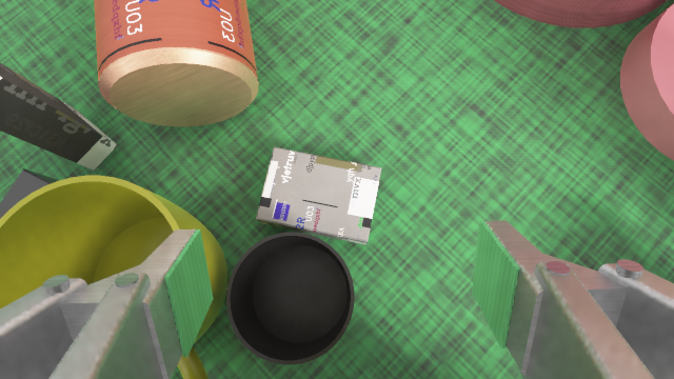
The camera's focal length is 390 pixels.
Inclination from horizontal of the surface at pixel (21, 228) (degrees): 89°
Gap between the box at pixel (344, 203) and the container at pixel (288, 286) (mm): 5 mm
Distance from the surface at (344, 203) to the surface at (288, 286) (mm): 53 mm
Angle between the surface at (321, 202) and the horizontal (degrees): 0°
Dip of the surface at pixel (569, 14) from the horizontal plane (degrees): 89°
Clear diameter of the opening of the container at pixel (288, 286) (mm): 52 mm
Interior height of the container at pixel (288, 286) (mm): 37 mm
